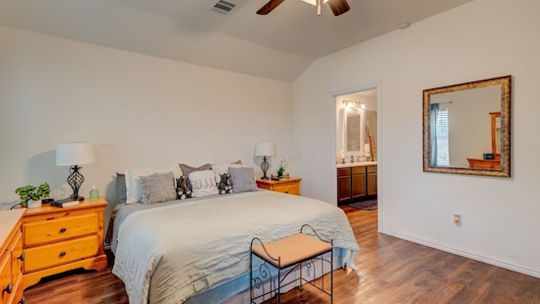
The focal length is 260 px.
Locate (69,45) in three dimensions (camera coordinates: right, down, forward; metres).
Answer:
(-2.32, -1.23, 2.92)

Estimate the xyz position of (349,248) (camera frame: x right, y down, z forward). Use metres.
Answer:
(0.78, 0.95, 2.67)

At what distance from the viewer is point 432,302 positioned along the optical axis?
2.21 m

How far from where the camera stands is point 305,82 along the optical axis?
4.93m

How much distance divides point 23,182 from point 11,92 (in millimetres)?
948

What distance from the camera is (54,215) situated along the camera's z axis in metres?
2.40

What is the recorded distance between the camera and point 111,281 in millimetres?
2433

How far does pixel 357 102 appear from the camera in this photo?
6154mm

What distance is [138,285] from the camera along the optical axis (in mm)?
1669

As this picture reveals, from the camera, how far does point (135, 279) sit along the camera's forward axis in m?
1.75

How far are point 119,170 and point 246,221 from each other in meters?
2.06

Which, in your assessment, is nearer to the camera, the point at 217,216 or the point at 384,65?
the point at 217,216

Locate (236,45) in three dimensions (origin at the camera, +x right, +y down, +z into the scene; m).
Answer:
(-0.50, -1.55, 3.82)

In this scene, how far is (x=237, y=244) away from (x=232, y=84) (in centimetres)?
304

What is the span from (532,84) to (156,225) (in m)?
3.66

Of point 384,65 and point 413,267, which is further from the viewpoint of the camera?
point 384,65

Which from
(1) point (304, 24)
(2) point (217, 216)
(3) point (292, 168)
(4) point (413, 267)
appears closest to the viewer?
(2) point (217, 216)

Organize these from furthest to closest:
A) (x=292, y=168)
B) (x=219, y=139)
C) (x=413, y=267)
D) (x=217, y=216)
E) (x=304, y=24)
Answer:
(x=292, y=168), (x=219, y=139), (x=304, y=24), (x=413, y=267), (x=217, y=216)

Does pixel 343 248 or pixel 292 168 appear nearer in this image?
pixel 343 248

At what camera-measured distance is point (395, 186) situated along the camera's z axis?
12.3ft

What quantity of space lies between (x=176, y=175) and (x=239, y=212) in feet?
4.39

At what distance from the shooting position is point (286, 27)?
344 cm

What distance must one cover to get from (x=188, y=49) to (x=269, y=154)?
1980 mm
